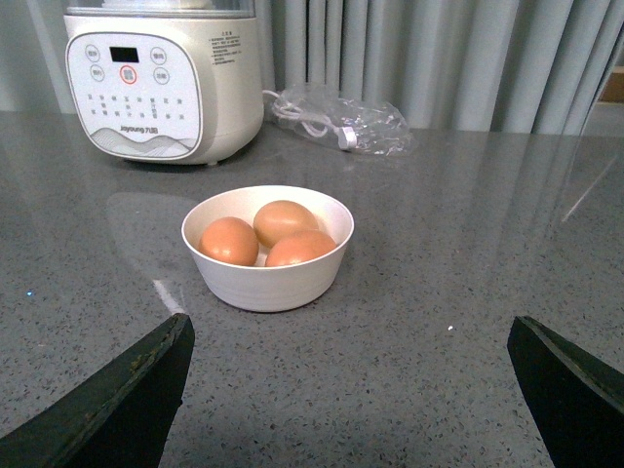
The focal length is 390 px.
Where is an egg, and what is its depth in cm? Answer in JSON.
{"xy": [228, 241], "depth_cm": 26.0}
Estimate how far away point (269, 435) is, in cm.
18.6
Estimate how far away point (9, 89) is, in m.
0.716
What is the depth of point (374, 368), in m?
0.221
